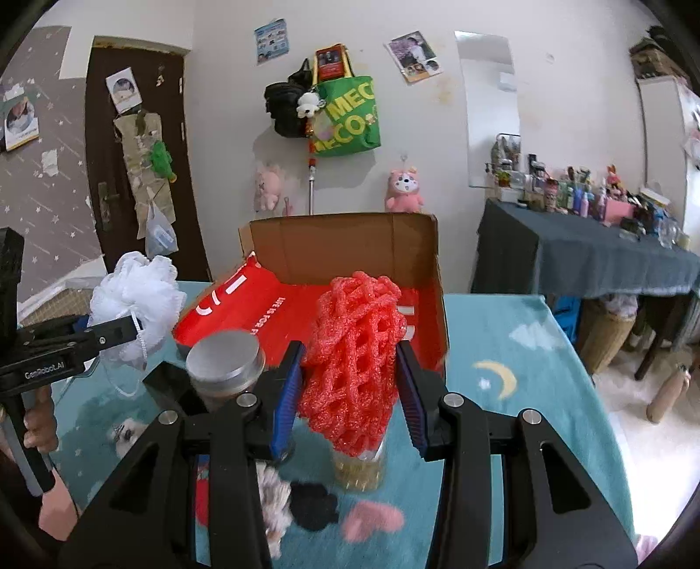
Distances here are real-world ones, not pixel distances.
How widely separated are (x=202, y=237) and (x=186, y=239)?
17.0cm

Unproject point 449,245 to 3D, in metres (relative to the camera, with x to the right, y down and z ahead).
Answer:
(0.549, -0.183, 1.373)

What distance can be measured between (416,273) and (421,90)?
1.12m

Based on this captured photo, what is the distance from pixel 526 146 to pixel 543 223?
1.973 feet

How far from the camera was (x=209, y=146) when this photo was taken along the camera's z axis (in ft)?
4.76

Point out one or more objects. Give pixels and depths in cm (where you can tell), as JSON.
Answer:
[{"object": "red foam net sleeve", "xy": [355, 359]}, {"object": "cream knitted toy", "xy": [274, 499], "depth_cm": 13.3}, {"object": "white pouf", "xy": [136, 302], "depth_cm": 15.8}]

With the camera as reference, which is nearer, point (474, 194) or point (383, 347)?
point (383, 347)

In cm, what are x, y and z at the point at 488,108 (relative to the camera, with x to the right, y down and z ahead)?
(69.8, -84.6, 101.0)

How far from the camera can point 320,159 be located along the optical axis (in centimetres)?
134.3

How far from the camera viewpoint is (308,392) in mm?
94

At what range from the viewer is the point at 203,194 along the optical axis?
5.295 ft

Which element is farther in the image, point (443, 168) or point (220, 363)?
point (443, 168)

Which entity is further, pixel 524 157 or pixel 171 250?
pixel 171 250

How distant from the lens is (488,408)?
232 mm

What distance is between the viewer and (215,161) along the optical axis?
1.49 m

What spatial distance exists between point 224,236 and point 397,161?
48.17 inches

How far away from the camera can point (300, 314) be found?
432mm

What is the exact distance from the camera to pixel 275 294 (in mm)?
506
